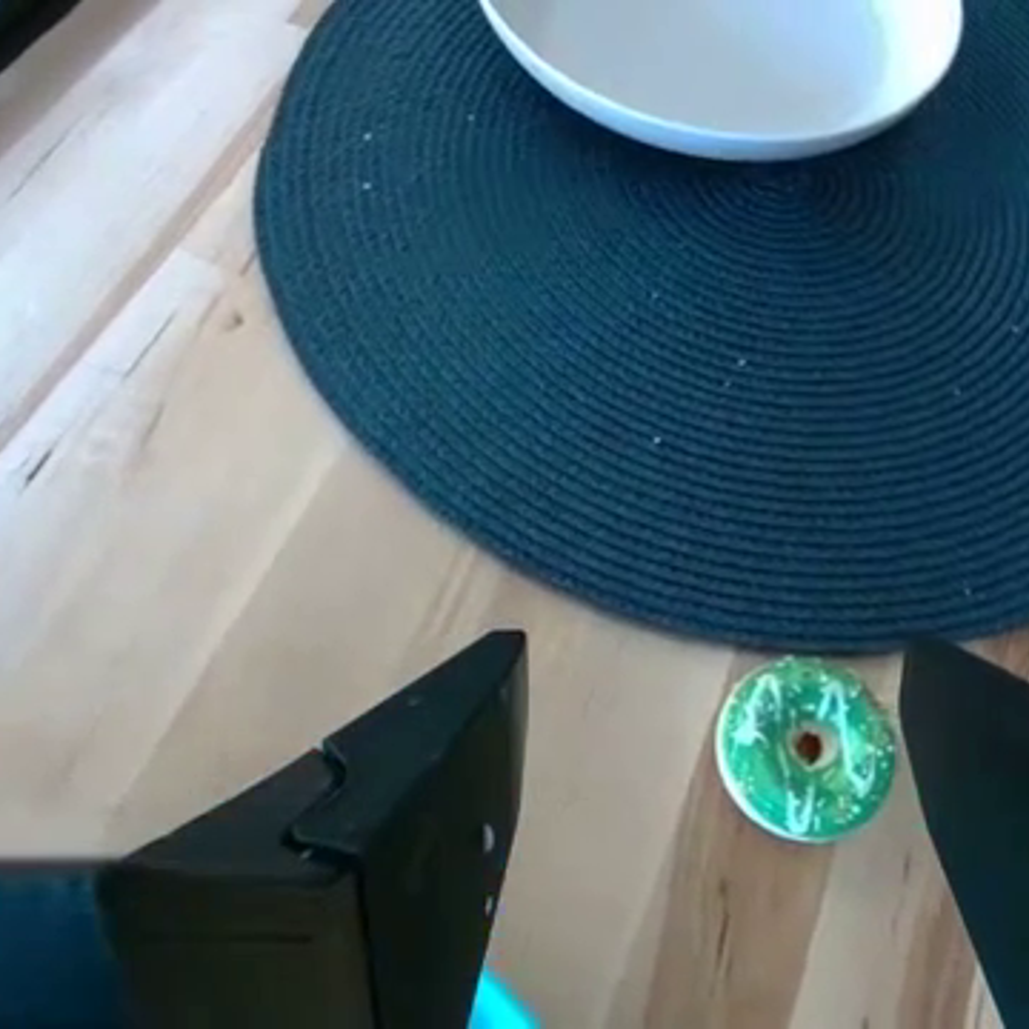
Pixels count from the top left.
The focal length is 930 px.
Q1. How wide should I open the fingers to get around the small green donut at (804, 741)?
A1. 0.046 m.

